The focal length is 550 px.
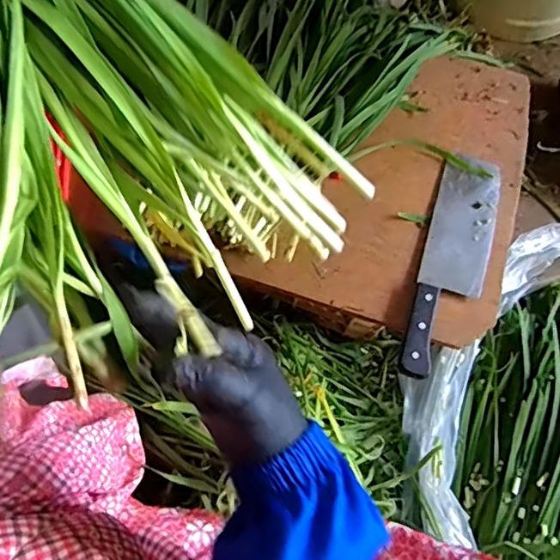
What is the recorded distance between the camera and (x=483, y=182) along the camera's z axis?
0.62 metres

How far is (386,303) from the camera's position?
57.2cm

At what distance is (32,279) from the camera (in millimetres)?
296

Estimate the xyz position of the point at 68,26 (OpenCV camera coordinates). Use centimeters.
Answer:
(-11.2, -13.5, 29.1)

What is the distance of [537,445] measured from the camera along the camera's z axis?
0.65 meters

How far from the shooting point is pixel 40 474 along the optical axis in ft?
1.42

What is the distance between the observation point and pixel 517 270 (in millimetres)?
698

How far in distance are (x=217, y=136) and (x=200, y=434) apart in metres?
0.36

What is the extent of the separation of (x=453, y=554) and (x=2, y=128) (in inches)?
17.52

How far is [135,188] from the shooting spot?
313 millimetres

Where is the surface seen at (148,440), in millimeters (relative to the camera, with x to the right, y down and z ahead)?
(-145, 176, 603)

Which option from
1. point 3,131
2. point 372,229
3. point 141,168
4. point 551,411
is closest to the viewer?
point 3,131

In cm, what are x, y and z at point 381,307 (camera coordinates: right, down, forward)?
(10.6, 2.9, 57.1)

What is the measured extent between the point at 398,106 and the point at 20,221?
0.50 m

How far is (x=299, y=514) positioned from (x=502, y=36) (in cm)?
102.9

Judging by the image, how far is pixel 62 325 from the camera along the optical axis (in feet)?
0.97

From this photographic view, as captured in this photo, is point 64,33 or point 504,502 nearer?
point 64,33

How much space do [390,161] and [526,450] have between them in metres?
0.38

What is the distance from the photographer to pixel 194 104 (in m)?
0.31

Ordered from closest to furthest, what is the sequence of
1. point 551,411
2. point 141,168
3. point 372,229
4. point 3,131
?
1. point 3,131
2. point 141,168
3. point 372,229
4. point 551,411

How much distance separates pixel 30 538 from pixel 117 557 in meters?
0.06

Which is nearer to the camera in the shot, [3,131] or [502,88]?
[3,131]
